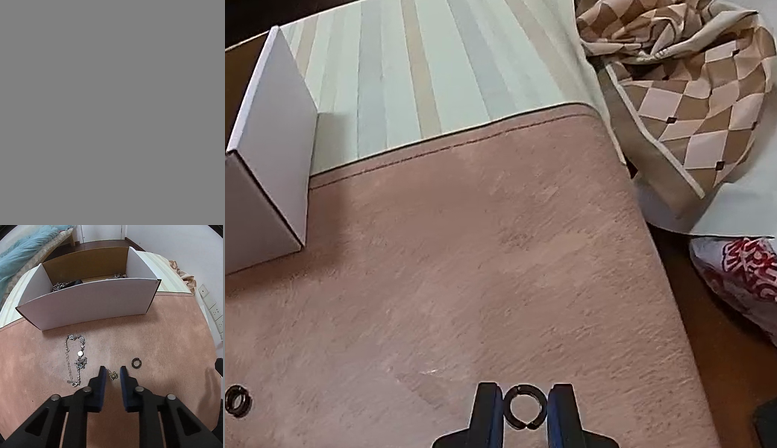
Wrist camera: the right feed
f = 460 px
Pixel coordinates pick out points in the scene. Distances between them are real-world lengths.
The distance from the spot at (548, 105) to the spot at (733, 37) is 52.9 cm.
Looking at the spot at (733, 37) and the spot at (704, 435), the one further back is the spot at (733, 37).
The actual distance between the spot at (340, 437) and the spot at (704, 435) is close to 13.9 cm.
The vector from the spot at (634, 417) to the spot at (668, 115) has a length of 57.4 cm.
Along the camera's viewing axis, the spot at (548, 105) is 26.1 cm out.
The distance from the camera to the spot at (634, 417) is 15.1 cm.
